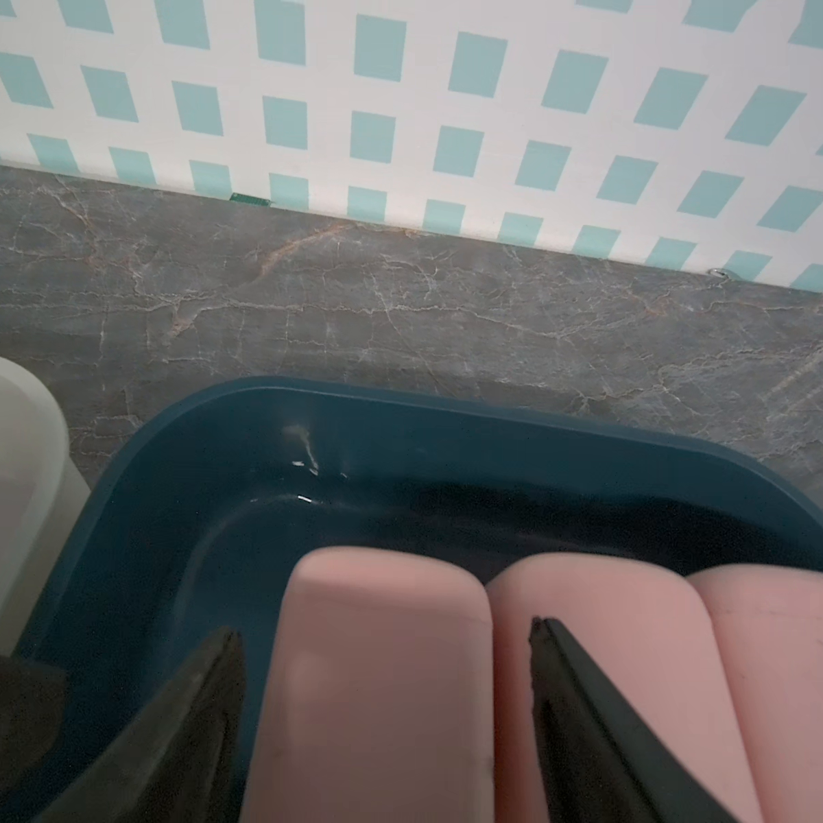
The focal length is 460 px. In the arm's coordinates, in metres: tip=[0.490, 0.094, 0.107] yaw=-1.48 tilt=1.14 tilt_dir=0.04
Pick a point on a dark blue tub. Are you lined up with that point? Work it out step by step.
Dark blue tub: at (276, 467)
Going straight down, the gripper lands at: (379, 676)
Offset right in the image ~ -0.040 m
Offset up in the image ~ 0.082 m
Image right, in the arm's axes = (cos(yaw), sin(yaw)) = (cos(-1.48), sin(-1.48)) = (0.091, -0.996)
Image up, in the arm's axes = (-sin(yaw), cos(yaw)) = (0.996, 0.091)
Move = offset right * image right + offset up * image up = -0.040 * (0.091, -0.996) + 0.082 * (0.996, 0.091) = (0.078, 0.047) m
New position = tip + move = (0.490, 0.094) + (0.078, 0.047) = (0.568, 0.141) m
Length of the move = sqrt(0.078**2 + 0.047**2) = 0.091 m
Lined up (within 0.02 m)? 0.091 >= 0.02, so no
